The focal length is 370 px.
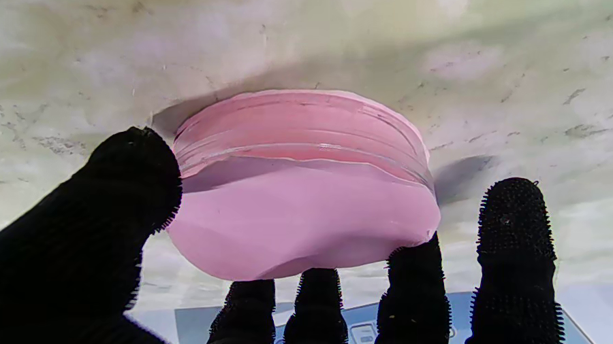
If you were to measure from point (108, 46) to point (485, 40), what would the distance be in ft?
0.269

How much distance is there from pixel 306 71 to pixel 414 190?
0.156 feet

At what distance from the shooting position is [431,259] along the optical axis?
134 millimetres

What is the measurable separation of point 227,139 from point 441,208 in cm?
9.2

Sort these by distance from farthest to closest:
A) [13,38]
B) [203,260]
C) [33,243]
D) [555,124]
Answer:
[203,260]
[555,124]
[13,38]
[33,243]

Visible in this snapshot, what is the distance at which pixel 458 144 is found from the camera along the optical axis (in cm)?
11.3

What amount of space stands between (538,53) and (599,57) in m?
0.014

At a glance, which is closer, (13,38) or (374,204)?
(13,38)

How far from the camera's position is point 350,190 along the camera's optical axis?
0.107 m

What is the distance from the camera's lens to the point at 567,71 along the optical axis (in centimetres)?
8.9

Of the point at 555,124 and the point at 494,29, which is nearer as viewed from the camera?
the point at 494,29

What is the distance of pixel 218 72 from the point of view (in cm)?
9.0

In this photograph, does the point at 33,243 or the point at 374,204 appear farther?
the point at 374,204

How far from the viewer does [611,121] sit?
0.104 metres

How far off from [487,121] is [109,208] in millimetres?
96

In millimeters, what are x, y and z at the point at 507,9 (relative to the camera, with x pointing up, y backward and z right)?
(32, -76, 40)

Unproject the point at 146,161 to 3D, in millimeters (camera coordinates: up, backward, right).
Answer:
(2, -85, -37)

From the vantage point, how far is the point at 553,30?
0.080 meters

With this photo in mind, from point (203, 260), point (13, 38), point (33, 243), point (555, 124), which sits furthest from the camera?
point (203, 260)

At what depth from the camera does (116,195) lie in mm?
76

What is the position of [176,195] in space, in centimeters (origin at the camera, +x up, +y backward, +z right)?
(-0.6, -8.9, -3.1)

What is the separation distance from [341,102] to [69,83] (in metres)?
0.068

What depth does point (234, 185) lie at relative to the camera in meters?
0.103
